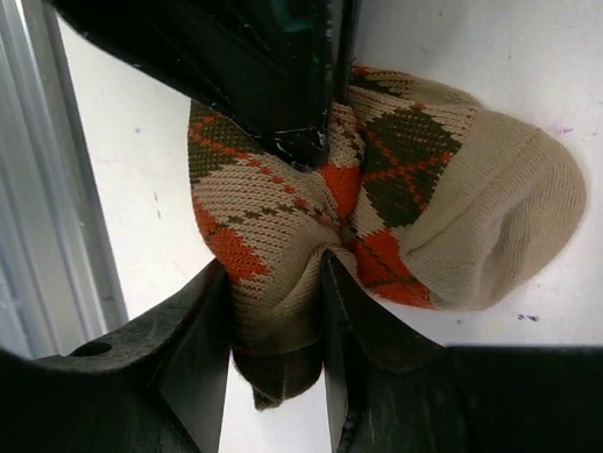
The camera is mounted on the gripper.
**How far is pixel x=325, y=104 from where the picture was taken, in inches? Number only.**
4.0

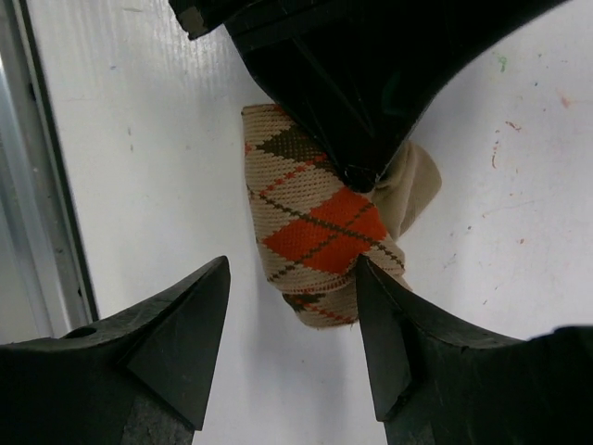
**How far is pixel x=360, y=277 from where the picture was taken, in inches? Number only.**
5.4

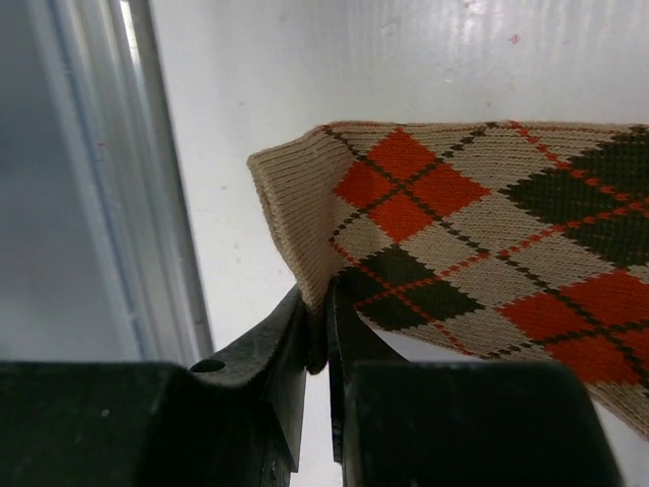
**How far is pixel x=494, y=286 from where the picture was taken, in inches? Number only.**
4.9

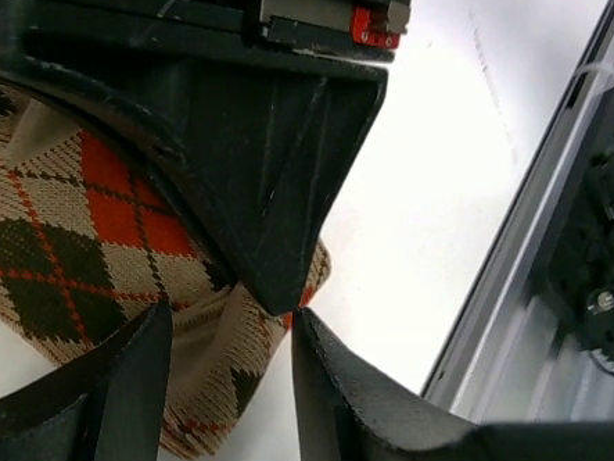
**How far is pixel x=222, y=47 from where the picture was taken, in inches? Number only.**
4.3

